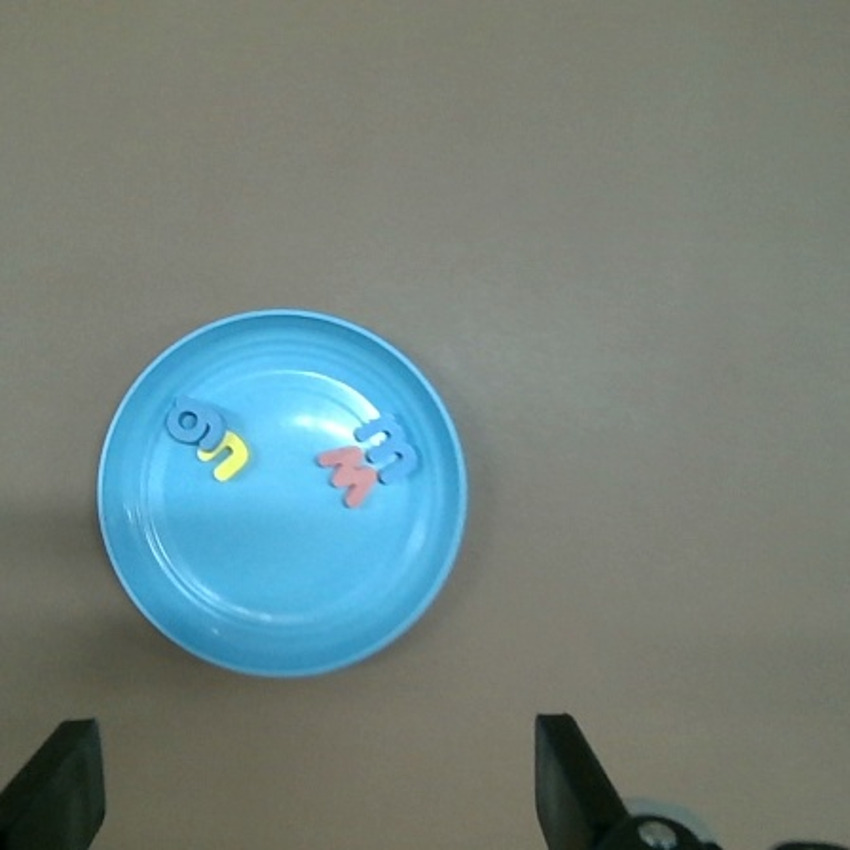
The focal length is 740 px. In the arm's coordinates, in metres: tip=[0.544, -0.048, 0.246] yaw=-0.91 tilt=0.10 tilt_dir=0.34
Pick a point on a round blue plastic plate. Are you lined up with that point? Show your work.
Round blue plastic plate: at (281, 627)
Going straight down, the gripper lands at: (331, 557)
Offset right in the picture ≈ -0.028 m
Offset up in the picture ≈ -0.038 m
Picture right, in the arm's axes = (cos(yaw), sin(yaw)) = (cos(-0.91), sin(-0.91)) = (0.614, -0.790)
Picture up, in the arm's axes = (-sin(yaw), cos(yaw)) = (0.790, 0.614)
Move = offset right * picture right + offset up * picture up = -0.028 * (0.614, -0.790) + (-0.038) * (0.790, 0.614) = (-0.047, -0.001) m
Goal = tip + move = (0.544, -0.048) + (-0.047, -0.001) = (0.497, -0.049) m
Length of the move = sqrt((-0.047)^2 + (-0.001)^2) = 0.047 m
Lined up (within 0.02 m)? 0.047 >= 0.02, so no
